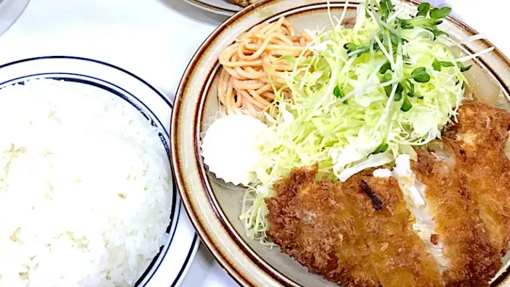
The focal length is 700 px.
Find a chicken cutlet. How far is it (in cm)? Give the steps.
Position in the image: (352, 234)
Endpoints: (275, 192), (443, 282)
Apparent size = √((443 - 275)² + (282 - 192)²) = 191 px
Real size ≈ 11.7 cm
Depth = focal length × real size / apparent size = 700 × 11.7 / 191 = 42.9 cm
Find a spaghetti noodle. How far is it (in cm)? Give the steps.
Position in the image: (257, 66)
Endpoints: (224, 110), (289, 23)
Apparent size = √((289 - 224)² + (110 - 23)²) = 109 px
Real size ≈ 7.8 cm
Depth = focal length × real size / apparent size = 700 × 7.8 / 109 = 50.1 cm
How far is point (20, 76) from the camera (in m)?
0.523
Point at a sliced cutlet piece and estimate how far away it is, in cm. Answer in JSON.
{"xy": [455, 224], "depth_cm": 42.9}
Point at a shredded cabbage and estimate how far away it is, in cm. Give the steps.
Position in the image: (360, 98)
Endpoints: (242, 208), (449, 10)
Apparent size = √((449 - 242)² + (208 - 10)²) = 286 px
Real size ≈ 19.6 cm
Depth = focal length × real size / apparent size = 700 × 19.6 / 286 = 48.0 cm
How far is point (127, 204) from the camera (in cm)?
46.4
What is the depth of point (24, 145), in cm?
48.2
